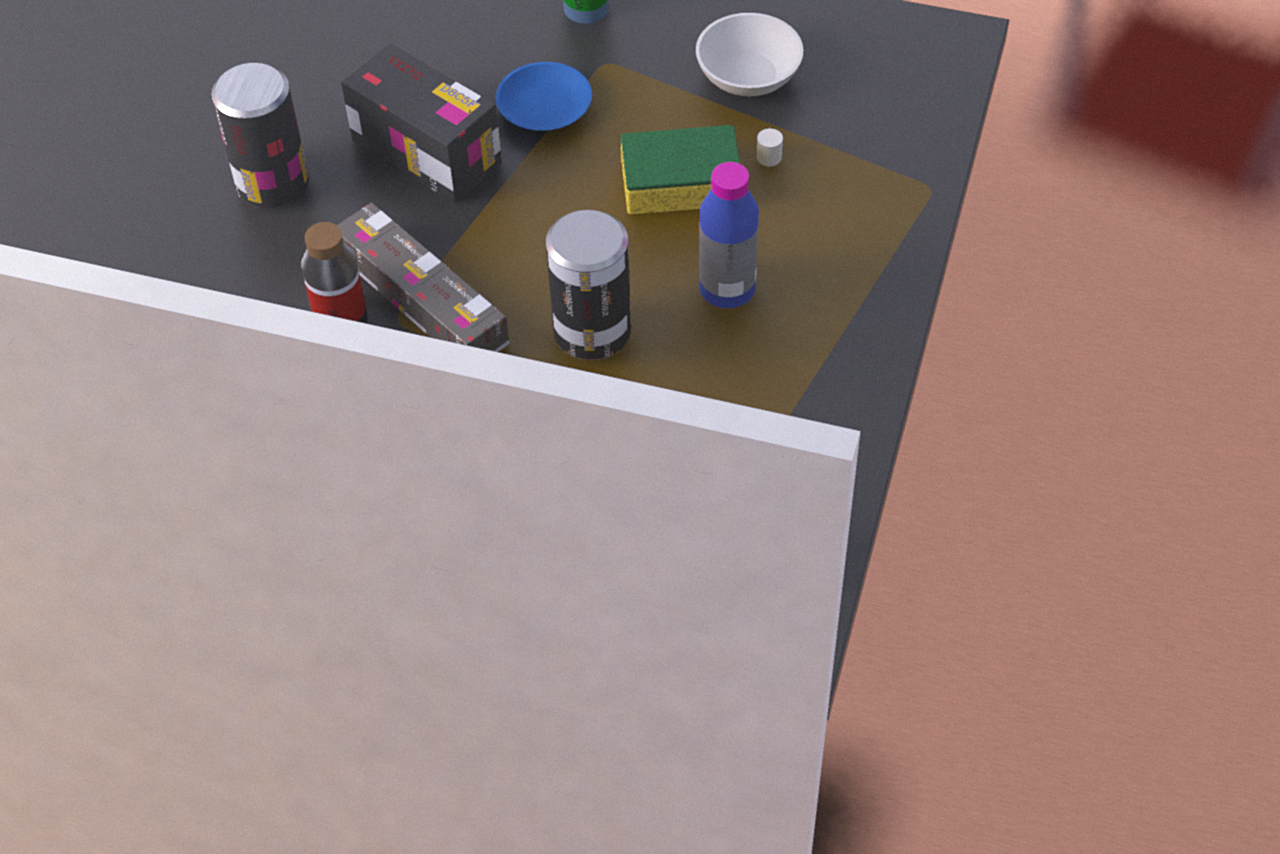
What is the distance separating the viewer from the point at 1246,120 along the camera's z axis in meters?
2.982

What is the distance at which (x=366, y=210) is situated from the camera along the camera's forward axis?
5.801 feet

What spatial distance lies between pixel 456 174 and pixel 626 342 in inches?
8.97

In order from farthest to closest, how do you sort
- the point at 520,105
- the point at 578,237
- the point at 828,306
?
the point at 520,105 > the point at 828,306 > the point at 578,237

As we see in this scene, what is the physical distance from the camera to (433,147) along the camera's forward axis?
1.778 m

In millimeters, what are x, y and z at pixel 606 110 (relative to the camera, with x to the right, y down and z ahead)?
(-31, -293, 1886)

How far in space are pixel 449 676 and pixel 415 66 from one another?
64.4 cm

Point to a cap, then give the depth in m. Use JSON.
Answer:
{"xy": [769, 147], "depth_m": 1.821}

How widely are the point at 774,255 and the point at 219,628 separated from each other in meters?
0.604

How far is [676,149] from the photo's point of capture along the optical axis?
5.920 ft

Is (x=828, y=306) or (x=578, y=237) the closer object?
(x=578, y=237)

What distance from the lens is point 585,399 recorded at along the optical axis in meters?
1.104

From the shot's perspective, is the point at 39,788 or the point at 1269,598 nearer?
the point at 39,788

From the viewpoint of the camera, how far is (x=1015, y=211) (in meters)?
2.885

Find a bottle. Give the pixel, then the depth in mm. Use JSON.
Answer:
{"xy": [332, 274], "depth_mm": 1669}

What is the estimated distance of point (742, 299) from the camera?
1740 mm

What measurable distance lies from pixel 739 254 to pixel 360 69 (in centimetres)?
39.6

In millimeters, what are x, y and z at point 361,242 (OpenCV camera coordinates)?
(-238, -158, 1746)

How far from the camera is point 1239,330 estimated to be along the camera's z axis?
2.751 meters
